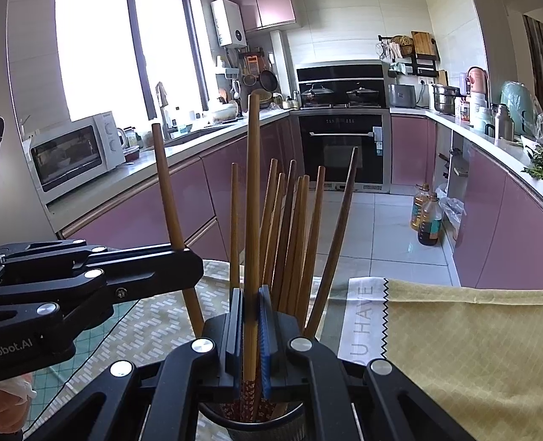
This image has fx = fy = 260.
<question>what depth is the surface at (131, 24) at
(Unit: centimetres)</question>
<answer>It's roughly 123.9 cm from the lens.</answer>
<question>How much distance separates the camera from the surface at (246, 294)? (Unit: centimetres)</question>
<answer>I'd estimate 11.0 cm.</answer>
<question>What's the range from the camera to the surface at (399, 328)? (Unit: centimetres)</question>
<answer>24.3 cm from the camera.</answer>
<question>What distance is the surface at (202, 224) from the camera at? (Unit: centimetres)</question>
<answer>Its depth is about 115.2 cm.</answer>
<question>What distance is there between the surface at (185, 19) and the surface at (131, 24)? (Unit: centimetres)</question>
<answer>Best guess: 72.8 cm.</answer>
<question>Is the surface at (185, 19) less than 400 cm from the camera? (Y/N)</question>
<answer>Y</answer>
